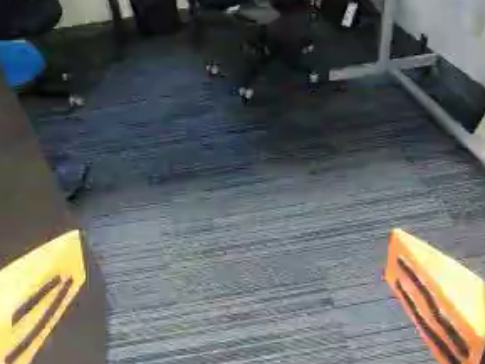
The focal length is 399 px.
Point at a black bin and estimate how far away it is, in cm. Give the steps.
Pixel: (153, 0)
Endpoints: (132, 5), (177, 0)
Apparent size = sqrt((177 - 132)^2 + (5 - 0)^2) = 45 px
Real size ≈ 31.7 cm
Depth = focal length * real size / apparent size = 399 * 31.7 / 45 = 281.1 cm
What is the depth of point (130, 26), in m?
3.097
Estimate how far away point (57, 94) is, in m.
2.269
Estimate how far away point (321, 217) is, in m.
1.323
